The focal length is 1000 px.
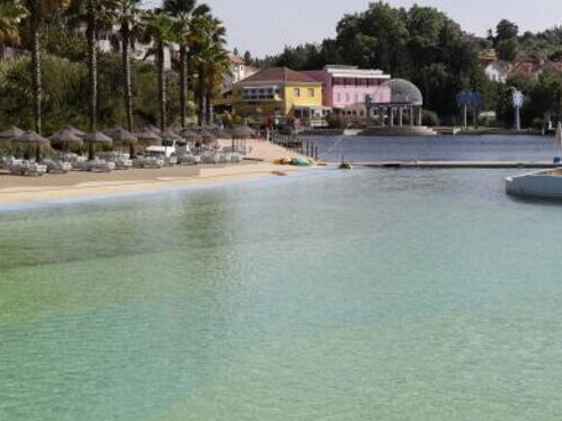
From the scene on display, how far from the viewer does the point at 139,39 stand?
59887 millimetres

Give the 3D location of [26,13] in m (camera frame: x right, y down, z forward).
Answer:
(-10.76, -8.45, 44.04)

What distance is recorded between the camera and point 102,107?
66754 mm

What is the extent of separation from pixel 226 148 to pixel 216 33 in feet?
43.5

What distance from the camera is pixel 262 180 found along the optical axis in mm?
46491

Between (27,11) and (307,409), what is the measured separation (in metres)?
37.7

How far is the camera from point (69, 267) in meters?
20.8

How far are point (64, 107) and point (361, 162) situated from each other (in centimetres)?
1866

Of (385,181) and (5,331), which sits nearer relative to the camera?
(5,331)

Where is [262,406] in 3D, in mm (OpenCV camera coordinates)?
(-187, 2043, 10520)

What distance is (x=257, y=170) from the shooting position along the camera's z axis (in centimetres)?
5168

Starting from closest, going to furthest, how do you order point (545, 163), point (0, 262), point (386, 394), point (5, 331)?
point (386, 394)
point (5, 331)
point (0, 262)
point (545, 163)

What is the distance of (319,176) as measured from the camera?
5169cm

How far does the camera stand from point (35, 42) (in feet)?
159

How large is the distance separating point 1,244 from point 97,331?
35.5 ft

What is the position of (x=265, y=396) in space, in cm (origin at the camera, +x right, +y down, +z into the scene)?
(-16, 201, 1091)

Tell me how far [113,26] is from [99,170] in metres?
12.1

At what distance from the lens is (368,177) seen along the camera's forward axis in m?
51.0

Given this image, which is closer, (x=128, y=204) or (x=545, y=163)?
(x=128, y=204)

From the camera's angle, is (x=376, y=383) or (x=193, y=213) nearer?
(x=376, y=383)

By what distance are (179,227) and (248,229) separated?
6.80 feet

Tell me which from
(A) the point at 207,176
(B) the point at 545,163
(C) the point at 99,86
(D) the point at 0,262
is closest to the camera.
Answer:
(D) the point at 0,262

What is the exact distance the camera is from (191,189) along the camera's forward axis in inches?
1657
